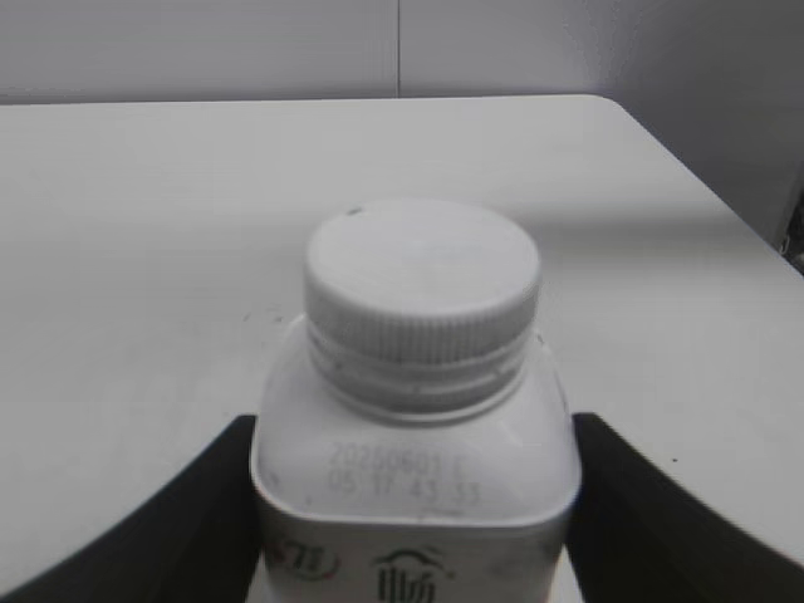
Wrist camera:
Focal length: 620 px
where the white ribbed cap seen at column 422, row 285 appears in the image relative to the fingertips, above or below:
above
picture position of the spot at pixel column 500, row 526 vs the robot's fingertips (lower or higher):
lower
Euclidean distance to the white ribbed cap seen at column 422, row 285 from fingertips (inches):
1.7
